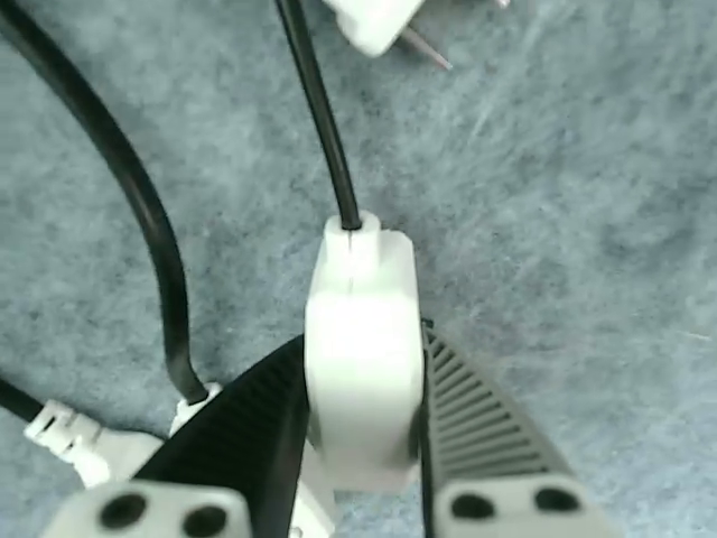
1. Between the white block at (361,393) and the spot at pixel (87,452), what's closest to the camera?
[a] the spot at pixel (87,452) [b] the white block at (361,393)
b
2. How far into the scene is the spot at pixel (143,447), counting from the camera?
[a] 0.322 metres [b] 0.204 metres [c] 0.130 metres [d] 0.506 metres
c
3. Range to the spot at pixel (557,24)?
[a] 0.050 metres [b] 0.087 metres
b
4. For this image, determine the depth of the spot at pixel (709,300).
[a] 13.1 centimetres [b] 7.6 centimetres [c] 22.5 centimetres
a
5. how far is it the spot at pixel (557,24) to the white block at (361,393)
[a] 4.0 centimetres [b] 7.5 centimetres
b
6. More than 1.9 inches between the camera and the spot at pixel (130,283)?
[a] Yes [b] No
a
